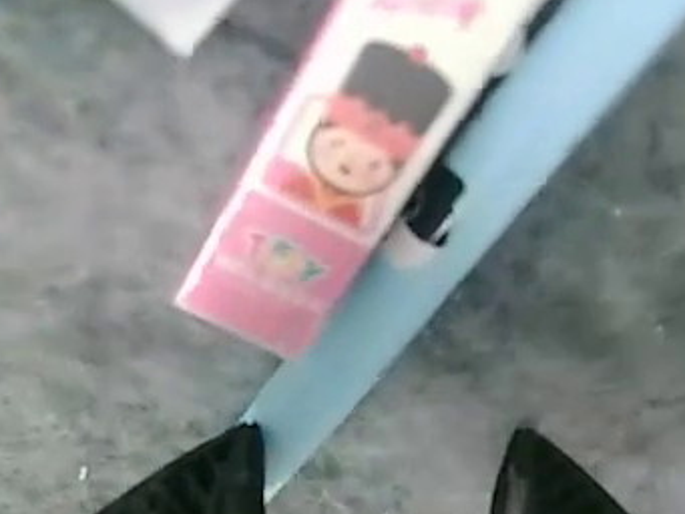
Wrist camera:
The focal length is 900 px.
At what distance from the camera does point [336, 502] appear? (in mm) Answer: 135 mm.
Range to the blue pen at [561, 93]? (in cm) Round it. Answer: I'd say 10 cm.
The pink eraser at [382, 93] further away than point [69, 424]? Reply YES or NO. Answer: NO
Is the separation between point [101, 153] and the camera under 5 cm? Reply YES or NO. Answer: NO
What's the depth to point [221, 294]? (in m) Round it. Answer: Roughly 0.10 m.
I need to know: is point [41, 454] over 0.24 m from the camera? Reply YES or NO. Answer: NO
